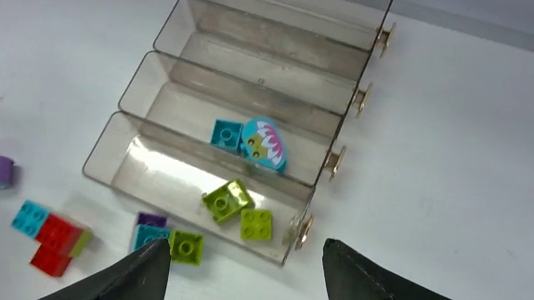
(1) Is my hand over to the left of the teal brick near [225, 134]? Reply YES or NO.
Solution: NO
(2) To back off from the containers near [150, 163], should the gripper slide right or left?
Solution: right
